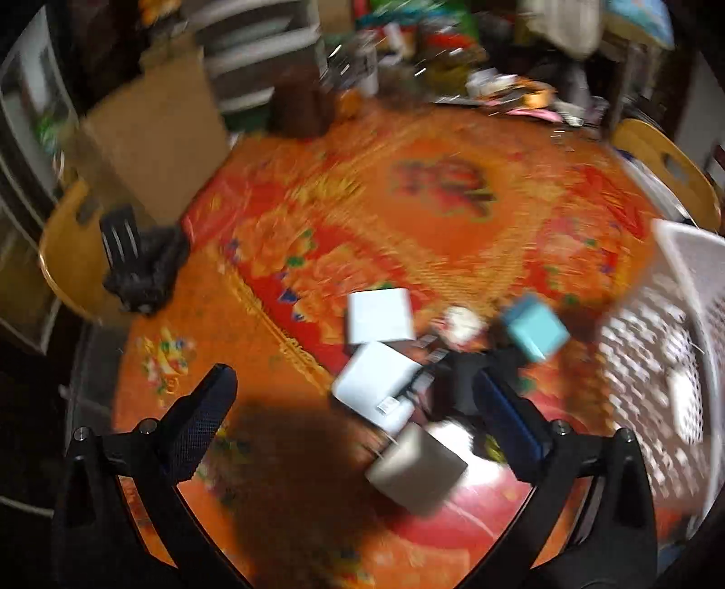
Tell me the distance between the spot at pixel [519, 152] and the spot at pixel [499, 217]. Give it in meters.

About 0.184 m

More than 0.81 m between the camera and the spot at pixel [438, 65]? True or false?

False

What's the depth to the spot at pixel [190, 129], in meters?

About 0.305 m

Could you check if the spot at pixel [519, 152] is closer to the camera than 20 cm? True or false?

False

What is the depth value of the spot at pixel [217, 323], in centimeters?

About 24.0 cm

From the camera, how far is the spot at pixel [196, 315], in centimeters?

About 24.7 cm

